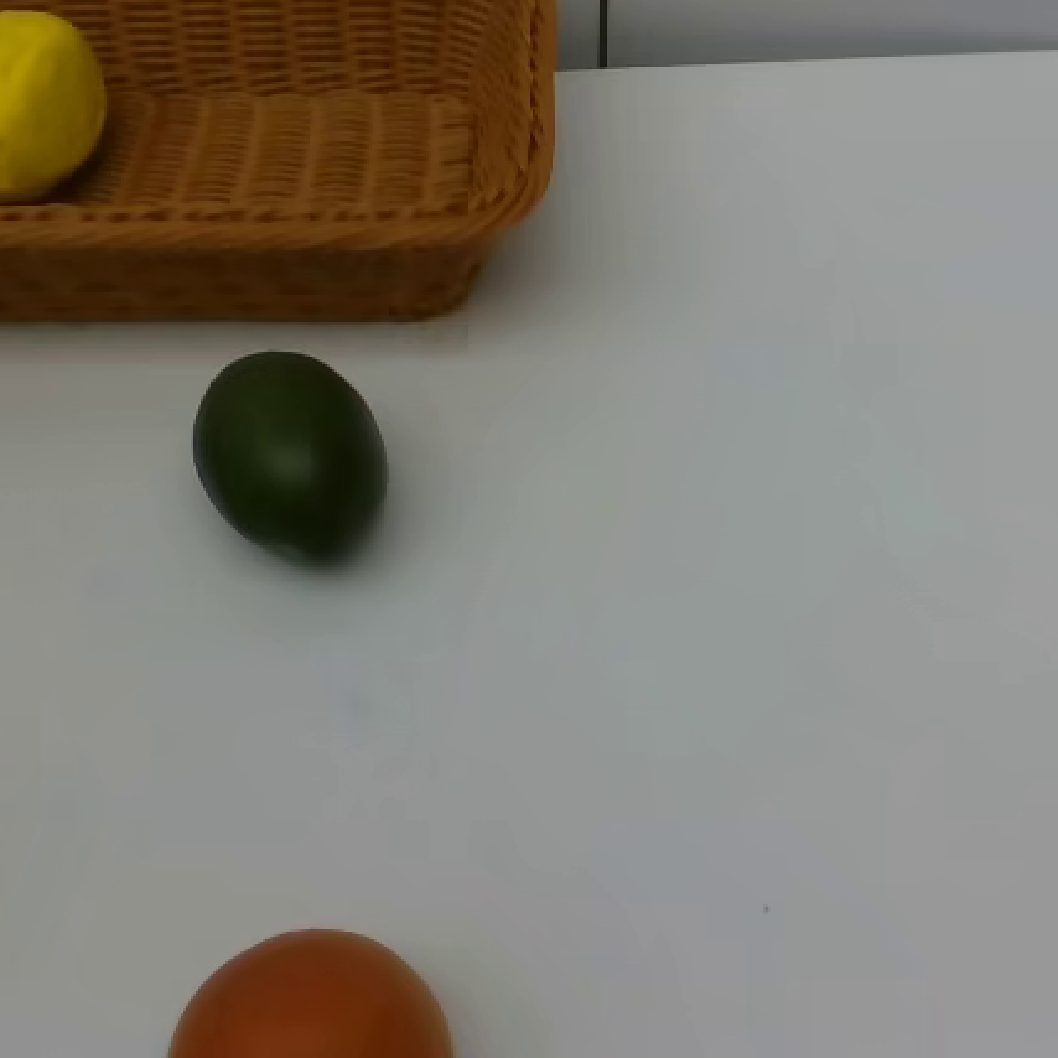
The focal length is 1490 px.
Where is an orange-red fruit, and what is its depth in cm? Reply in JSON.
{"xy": [313, 1007], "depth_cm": 33.4}
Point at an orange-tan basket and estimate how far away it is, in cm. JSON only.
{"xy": [174, 268], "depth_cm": 54.9}
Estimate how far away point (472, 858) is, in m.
0.422
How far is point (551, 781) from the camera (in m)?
0.436
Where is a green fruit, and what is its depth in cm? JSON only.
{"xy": [291, 452], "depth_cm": 45.9}
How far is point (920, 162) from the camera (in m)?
0.642
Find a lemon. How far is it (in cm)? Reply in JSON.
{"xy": [11, 105], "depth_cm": 59.3}
